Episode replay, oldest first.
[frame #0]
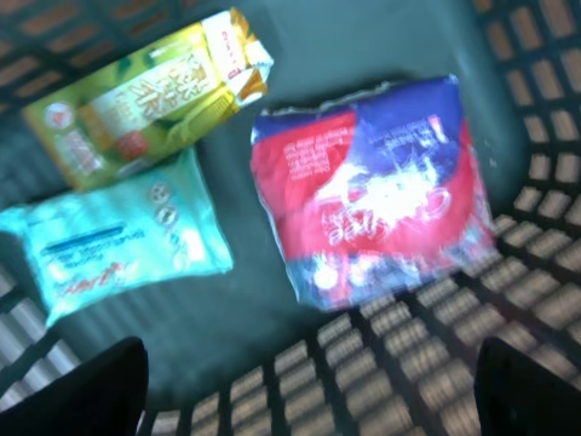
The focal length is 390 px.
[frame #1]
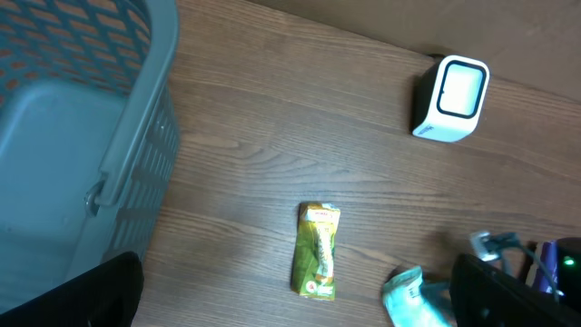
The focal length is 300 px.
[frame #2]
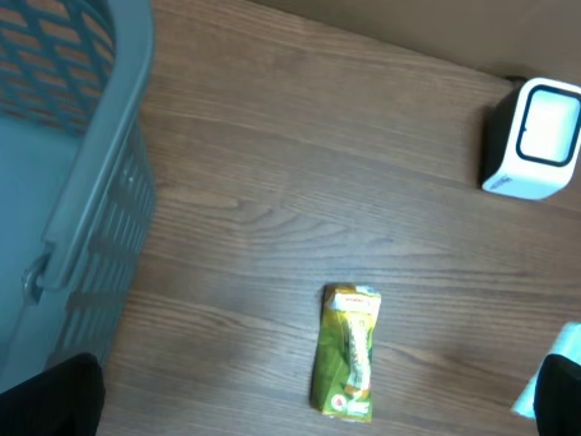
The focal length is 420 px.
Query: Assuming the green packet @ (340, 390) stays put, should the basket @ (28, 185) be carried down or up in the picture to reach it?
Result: down
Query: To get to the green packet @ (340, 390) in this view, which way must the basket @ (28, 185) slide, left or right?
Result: right
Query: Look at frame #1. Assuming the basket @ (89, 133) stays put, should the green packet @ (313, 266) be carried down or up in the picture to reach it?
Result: up
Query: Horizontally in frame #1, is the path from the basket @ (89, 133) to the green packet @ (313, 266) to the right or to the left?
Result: right
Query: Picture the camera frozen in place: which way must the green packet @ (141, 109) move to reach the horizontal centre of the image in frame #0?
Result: right
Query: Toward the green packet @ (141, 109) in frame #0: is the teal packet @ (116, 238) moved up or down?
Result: up
